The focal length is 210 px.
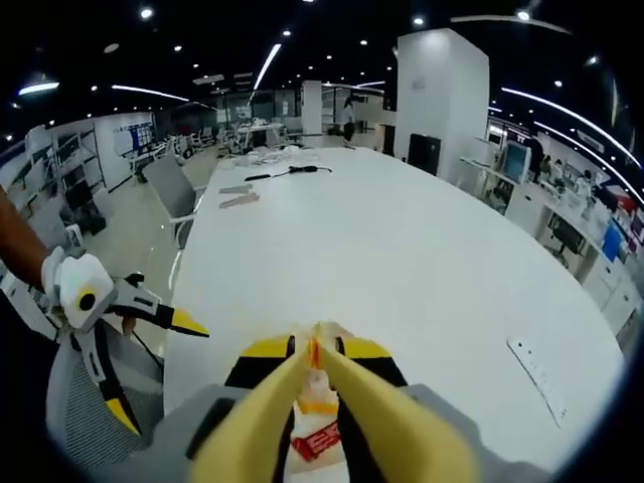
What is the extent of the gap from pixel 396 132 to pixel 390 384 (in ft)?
11.341

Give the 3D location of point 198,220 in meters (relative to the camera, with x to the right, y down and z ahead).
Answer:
(-0.391, -0.076, 0.611)

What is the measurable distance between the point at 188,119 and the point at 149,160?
2126 mm

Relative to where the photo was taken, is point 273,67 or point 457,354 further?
point 273,67

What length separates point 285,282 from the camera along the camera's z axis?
402 mm

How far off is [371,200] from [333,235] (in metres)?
0.268

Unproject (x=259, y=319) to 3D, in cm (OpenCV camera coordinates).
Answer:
(-10.0, 12.6, 33.0)

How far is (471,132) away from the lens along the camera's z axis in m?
2.024

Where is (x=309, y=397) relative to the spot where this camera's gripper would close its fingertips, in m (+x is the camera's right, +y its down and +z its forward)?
(-0.023, 0.134, 0.084)

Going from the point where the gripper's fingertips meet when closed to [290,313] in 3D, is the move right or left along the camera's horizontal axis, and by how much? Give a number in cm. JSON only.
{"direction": "left", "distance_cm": 5.9}

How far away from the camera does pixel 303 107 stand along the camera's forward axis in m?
5.313

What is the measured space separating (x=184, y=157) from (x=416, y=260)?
6.430 meters

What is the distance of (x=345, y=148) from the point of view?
1.557 metres

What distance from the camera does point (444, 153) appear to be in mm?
2145

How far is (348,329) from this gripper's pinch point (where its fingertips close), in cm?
20.7

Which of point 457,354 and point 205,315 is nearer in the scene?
point 457,354

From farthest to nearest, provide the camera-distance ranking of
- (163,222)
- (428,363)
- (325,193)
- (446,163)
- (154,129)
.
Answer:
(154,129), (163,222), (446,163), (325,193), (428,363)

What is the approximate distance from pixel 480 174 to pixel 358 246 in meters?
2.885

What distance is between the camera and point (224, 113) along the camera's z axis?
515.2 cm

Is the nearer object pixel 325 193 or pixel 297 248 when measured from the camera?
pixel 297 248

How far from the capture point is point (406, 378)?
9.42 inches

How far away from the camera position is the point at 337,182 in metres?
0.865

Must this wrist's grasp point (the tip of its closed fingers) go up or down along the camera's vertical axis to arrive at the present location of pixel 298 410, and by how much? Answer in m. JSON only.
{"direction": "down", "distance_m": 0.153}

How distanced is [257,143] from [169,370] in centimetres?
520.1

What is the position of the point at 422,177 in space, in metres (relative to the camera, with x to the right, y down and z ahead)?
(0.551, -0.355, 0.998)

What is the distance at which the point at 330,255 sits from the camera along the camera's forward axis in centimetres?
47.0

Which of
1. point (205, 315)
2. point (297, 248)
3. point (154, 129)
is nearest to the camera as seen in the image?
point (205, 315)
